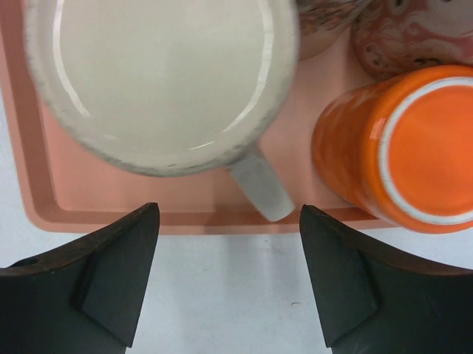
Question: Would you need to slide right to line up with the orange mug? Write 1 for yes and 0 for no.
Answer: 1

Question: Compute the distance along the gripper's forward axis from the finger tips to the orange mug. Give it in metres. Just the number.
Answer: 0.015

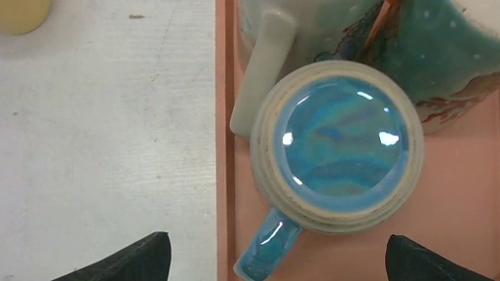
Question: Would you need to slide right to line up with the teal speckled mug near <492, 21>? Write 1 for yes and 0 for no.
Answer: 1

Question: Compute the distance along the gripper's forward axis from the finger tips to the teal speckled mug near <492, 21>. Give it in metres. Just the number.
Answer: 0.075

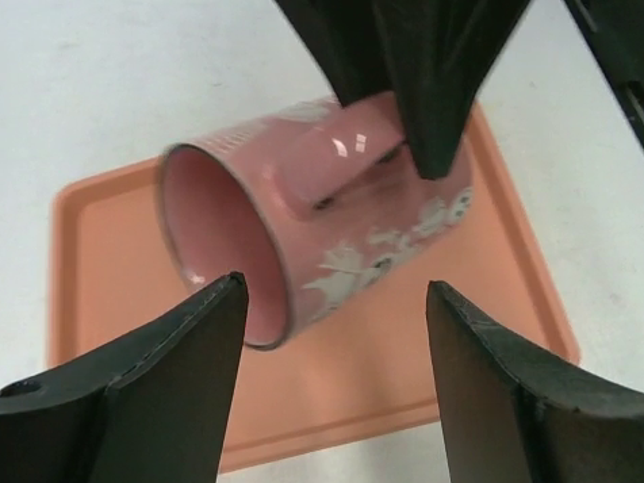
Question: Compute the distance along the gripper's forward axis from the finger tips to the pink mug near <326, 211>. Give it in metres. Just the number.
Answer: 0.036

